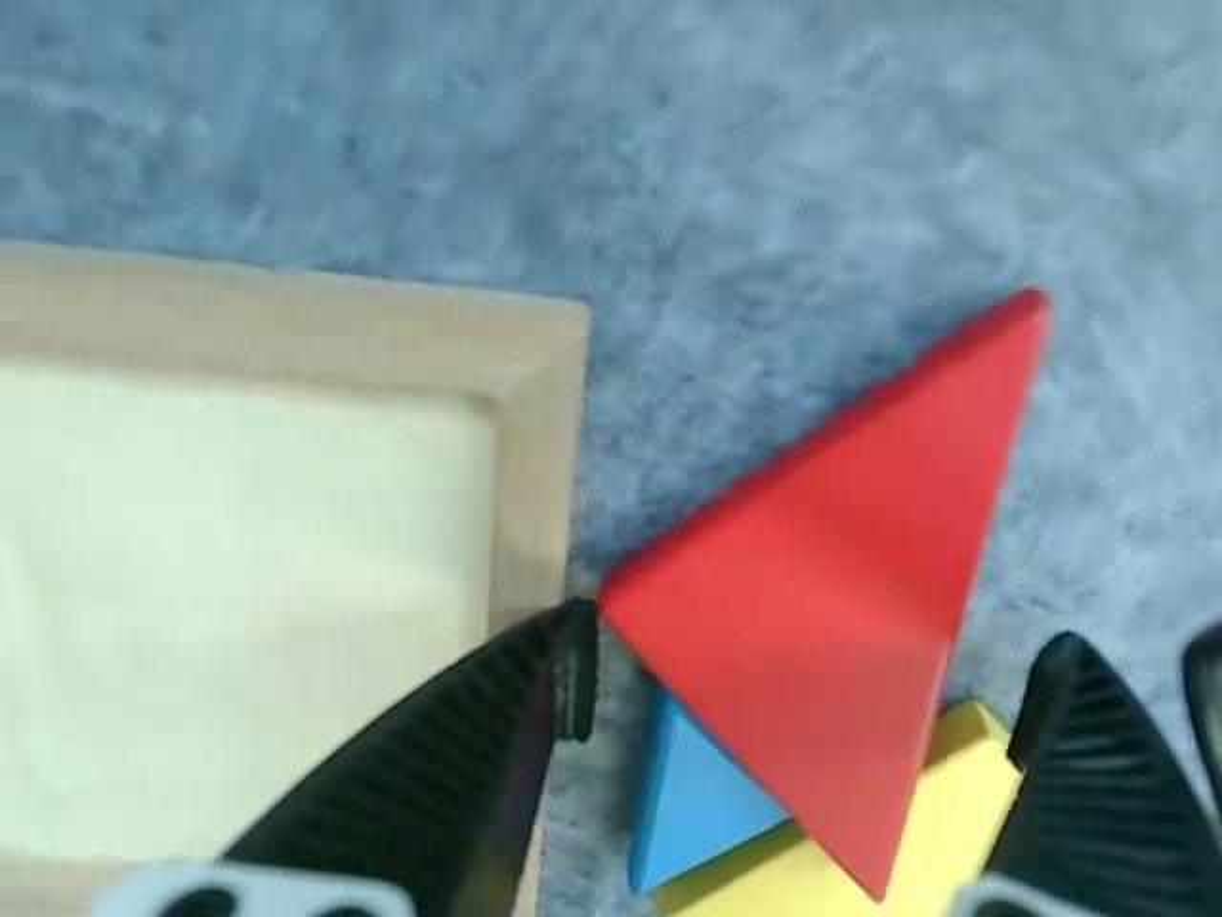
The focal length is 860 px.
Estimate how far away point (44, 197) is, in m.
0.096
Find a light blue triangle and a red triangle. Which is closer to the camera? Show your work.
Light blue triangle: at (701, 807), depth ≈ 13.4 cm
Red triangle: at (795, 612), depth ≈ 11.4 cm
Compare the depths: 11.4 < 13.4
Closer to the camera: red triangle
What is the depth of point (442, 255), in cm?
10.0
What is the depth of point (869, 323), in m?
0.105
